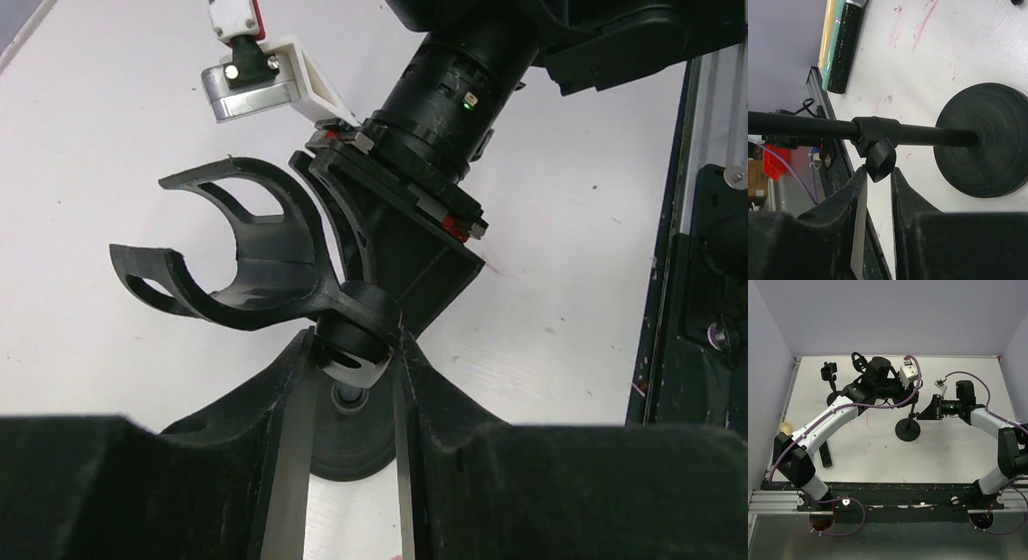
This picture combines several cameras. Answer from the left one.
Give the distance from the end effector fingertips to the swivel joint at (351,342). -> 2.3 cm
